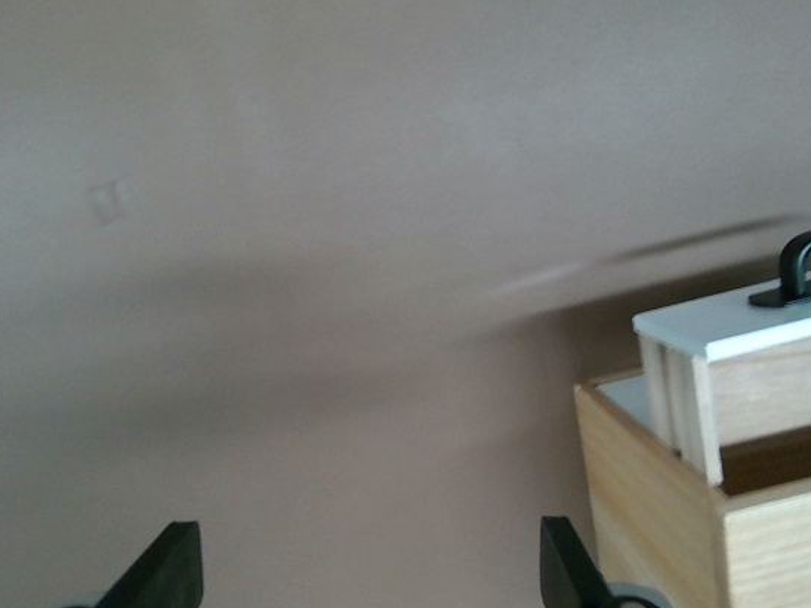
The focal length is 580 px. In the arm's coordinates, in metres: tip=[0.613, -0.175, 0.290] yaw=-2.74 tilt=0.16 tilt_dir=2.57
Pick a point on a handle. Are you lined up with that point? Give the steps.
Handle: at (795, 290)
Spot straight below the gripper: (361, 310)
Offset right in the image ≈ 0.241 m
Offset up in the image ≈ 0.035 m
Image right, in the arm's axes = (cos(yaw), sin(yaw)) = (cos(-2.74), sin(-2.74)) = (-0.920, -0.391)
Image up, in the arm's axes = (-sin(yaw), cos(yaw)) = (0.391, -0.920)
Move = offset right × image right + offset up × image up = 0.241 × (-0.920, -0.391) + 0.035 × (0.391, -0.920) = (-0.208, -0.126) m
Goal = tip + move = (0.613, -0.175) + (-0.208, -0.126) = (0.405, -0.301) m
Length of the move = √((-0.208)² + (-0.126)²) = 0.243 m
Lined up (within 0.02 m)? 0.243 ≥ 0.02, so no
